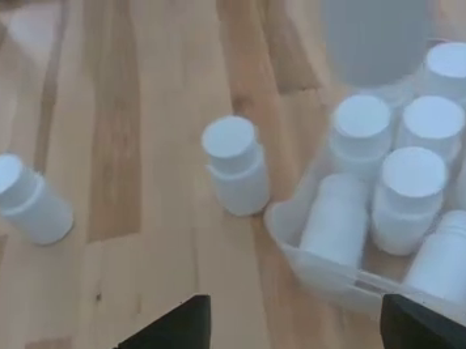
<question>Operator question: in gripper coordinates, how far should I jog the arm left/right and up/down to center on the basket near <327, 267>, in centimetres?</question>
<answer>right 3.0cm, down 4.6cm</answer>
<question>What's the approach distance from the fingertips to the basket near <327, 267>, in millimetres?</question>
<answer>128mm</answer>
